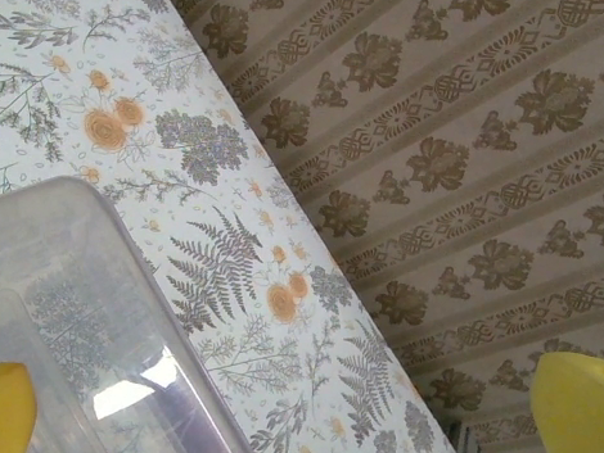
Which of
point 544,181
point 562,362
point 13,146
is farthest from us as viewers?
point 544,181

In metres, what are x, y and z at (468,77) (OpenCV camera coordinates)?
(0.178, -0.160, 0.539)

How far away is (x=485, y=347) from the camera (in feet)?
2.134

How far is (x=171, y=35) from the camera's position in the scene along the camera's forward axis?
56.3cm

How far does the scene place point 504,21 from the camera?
50.6 cm

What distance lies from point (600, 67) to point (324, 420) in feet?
1.423

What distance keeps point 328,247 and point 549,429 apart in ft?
1.944

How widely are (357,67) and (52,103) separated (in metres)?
0.340

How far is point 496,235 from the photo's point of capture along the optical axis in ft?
1.941

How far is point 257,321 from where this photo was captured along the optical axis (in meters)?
0.474

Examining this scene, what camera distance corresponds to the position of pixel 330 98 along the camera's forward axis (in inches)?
23.88

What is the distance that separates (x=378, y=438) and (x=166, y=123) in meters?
0.395

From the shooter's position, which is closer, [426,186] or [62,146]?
[62,146]

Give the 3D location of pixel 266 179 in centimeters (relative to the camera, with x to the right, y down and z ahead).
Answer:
(-4.2, -5.6, 58.7)

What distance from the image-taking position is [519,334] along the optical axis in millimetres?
626

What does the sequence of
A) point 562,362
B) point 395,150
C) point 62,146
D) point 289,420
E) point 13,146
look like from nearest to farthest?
1. point 562,362
2. point 13,146
3. point 62,146
4. point 289,420
5. point 395,150

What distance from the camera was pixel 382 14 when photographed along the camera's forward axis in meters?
0.547

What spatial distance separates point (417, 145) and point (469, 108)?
71 millimetres

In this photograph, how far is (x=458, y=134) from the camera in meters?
0.566

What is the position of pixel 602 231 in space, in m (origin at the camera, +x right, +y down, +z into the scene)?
(0.318, 0.005, 0.547)

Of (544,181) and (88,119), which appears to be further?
(544,181)

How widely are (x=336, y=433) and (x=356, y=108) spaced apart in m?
0.358

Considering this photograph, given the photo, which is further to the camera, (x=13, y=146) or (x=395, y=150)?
(x=395, y=150)
